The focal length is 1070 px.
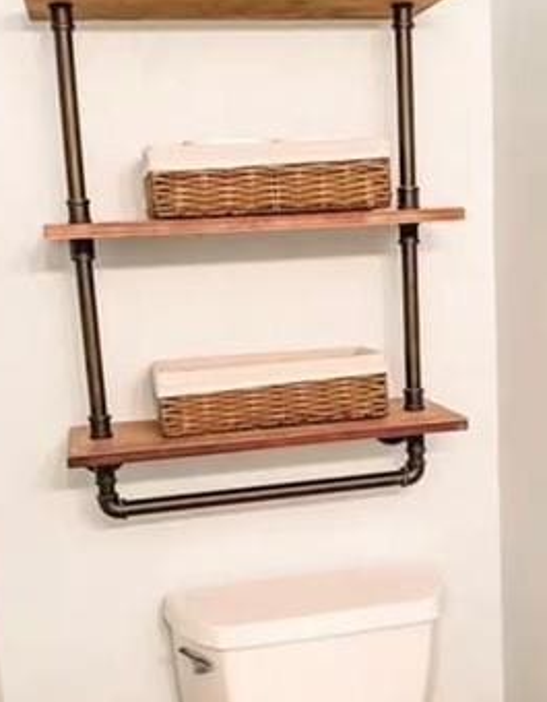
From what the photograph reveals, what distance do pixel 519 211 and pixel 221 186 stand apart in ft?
1.73

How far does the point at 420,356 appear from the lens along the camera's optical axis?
1890mm

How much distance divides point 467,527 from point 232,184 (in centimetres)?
80

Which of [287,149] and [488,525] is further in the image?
[488,525]

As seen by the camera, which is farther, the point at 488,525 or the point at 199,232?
the point at 488,525

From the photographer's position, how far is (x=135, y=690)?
1909 millimetres

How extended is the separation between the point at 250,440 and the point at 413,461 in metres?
0.35

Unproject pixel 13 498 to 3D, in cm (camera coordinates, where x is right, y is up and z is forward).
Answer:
(-44, -25, 184)

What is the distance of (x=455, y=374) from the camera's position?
6.50ft

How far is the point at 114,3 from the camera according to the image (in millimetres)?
1699

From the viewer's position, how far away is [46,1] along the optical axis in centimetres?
166

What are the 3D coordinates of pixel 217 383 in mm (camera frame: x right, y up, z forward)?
(-88, -52, 1714)

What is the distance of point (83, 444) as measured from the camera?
1.73 metres

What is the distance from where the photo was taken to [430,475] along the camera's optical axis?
78.0 inches

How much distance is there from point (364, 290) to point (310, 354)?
0.53 ft

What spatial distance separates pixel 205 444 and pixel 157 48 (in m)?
0.66

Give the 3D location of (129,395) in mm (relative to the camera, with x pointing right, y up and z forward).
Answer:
(-248, -78, 1873)

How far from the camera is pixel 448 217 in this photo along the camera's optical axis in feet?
5.70

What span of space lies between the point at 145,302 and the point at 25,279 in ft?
0.65

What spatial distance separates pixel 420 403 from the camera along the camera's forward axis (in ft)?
6.03
